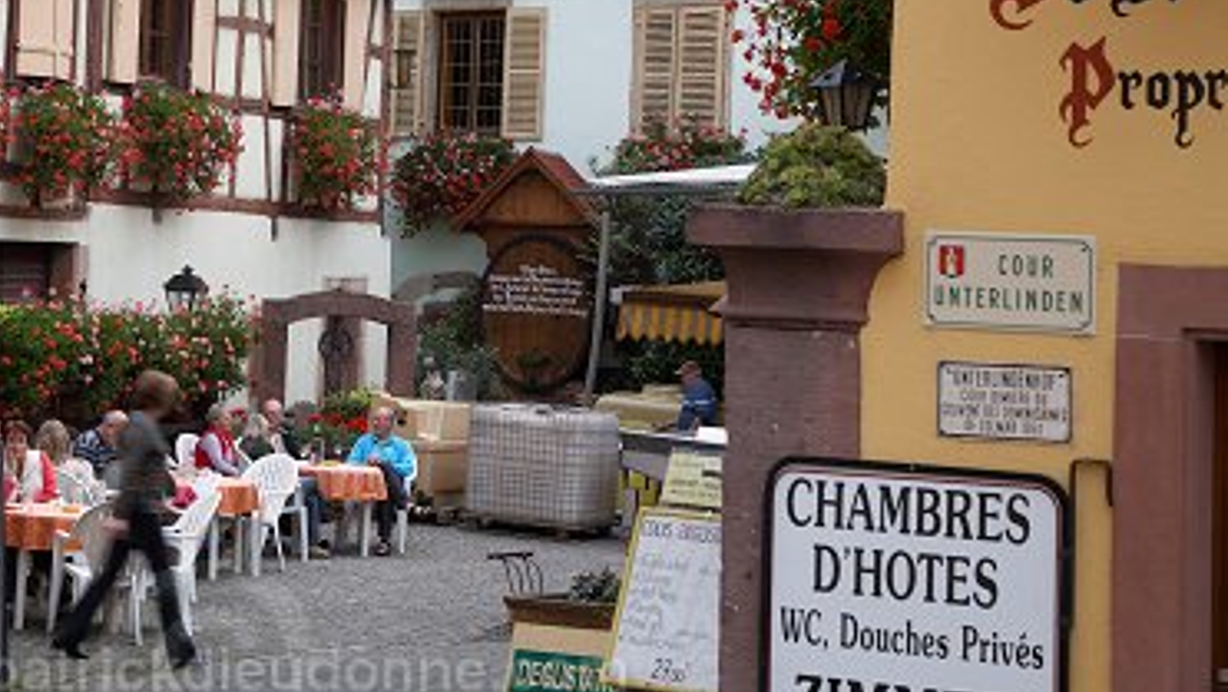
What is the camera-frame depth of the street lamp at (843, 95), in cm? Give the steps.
Edges: (847, 59), (847, 131)
Actual size across the view ≈ 22.4 cm
Size in pixels = 131 - 59 = 72 px
Focal length ≈ 2780 px
Depth = focal length * actual size / size in pixels = 2780 * 22.4 / 72 = 864.9 cm
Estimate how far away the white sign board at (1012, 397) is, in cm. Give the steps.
Edges: (935, 399), (1073, 405)
Actual size across the view ≈ 36.9 cm
Size in pixels = sqrt((1073 - 935)^2 + (405 - 399)^2) = 138 px
Depth = focal length * actual size / size in pixels = 2780 * 36.9 / 138 = 743.3 cm
